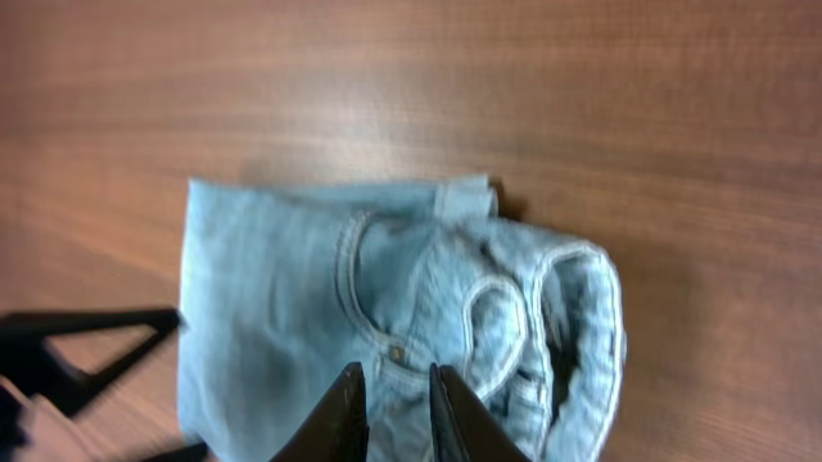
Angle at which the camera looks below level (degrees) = 64
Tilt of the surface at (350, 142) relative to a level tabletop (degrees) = 0
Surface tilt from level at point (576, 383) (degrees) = 34
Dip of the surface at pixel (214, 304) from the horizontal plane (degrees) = 4
